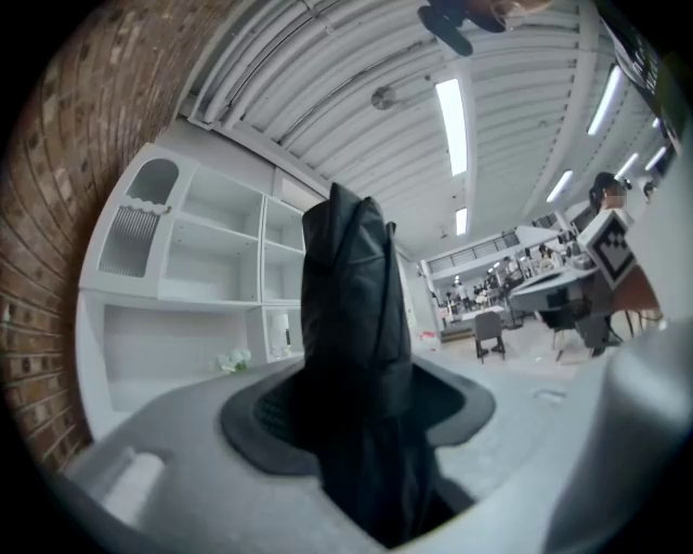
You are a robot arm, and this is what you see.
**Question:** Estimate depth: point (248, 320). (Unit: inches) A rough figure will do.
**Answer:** 29 inches, roughly.

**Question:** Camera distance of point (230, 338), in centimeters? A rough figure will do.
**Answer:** 70 centimeters, roughly.

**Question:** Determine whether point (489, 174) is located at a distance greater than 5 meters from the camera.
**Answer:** No

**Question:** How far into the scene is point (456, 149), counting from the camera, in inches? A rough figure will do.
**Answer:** Somewhere near 50 inches.

